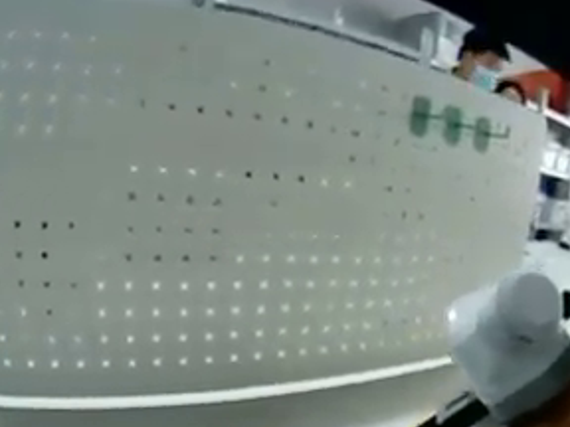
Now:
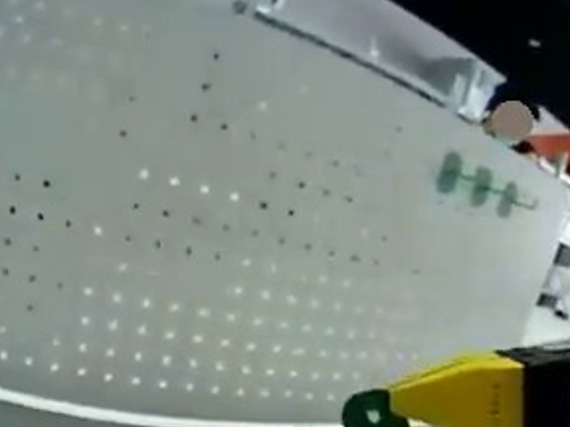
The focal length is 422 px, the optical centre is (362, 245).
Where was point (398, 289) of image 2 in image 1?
[392, 236]
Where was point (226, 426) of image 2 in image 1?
[250, 391]
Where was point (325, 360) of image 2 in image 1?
[334, 313]
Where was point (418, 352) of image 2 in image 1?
[422, 295]
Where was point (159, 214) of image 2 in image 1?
[155, 202]
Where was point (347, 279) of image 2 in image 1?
[341, 233]
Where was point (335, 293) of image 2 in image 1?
[332, 248]
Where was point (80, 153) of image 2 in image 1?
[73, 159]
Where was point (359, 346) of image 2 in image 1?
[364, 295]
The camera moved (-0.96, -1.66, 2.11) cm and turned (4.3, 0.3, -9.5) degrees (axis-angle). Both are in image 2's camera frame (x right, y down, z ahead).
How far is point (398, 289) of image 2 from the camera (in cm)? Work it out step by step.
Same point in image 1: (392, 236)
Lens distortion: small
Without the rotation = (392, 236) rotated by (-4.3, -0.3, 9.5) degrees = (388, 272)
Shift in y = 272 - 289 = -17 px
Pixels from centre = 272 - 245 = 27 px
Depth = (focal length · move down - pixels from centre · move ahead) / shift = (422 · (-1.66) - 27 · 2.11) / (-17) = (-700.52 - 56.97) / (-17) = -757.49 / (-17) = 44.6 cm
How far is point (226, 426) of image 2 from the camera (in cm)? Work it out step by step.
Same point in image 1: (250, 391)
Lens distortion: too large to triangulate
Depth by eye ≈ 38.1 cm
